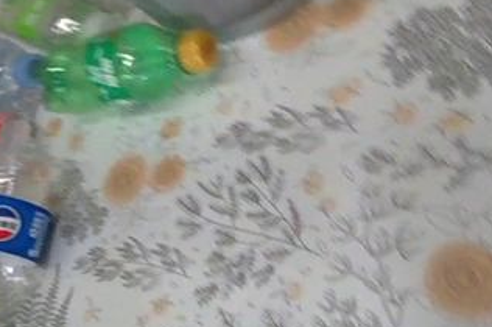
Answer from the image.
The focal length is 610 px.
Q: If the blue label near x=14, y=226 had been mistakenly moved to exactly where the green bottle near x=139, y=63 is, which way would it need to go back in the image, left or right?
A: left
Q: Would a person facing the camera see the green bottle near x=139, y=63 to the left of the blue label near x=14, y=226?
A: yes
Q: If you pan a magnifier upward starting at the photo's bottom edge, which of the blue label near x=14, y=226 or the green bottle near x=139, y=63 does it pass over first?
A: the blue label
